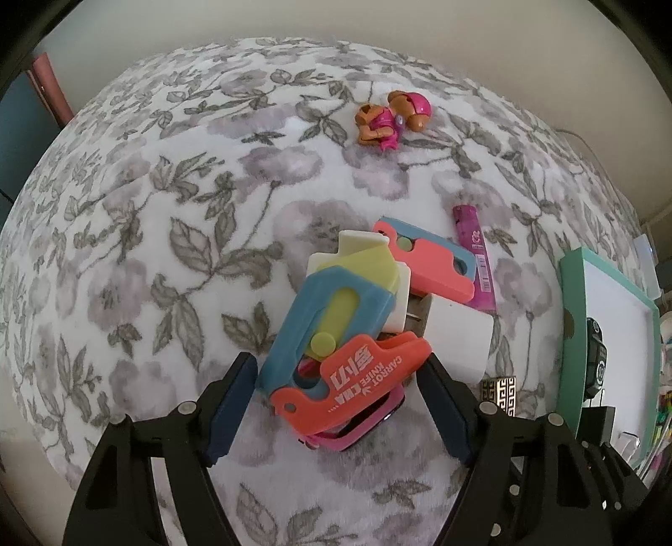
| point column 372, row 313 distance from lens | 10.7 cm |
| estimated depth of point column 327, row 403 | 10.4 cm |
| farthest of point column 187, row 238 and point column 291, row 104 | point column 291, row 104 |
